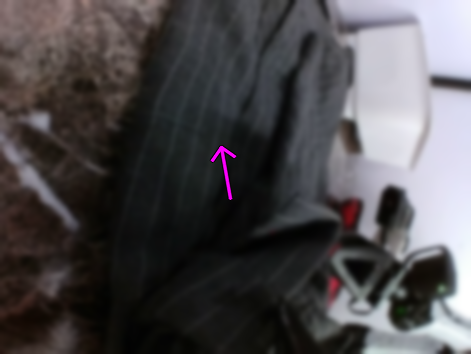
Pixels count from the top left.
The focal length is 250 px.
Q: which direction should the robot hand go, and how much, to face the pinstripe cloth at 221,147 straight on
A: left by 0.007 metres / up by 0.050 metres
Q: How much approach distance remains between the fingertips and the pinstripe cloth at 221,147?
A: 0.060 metres
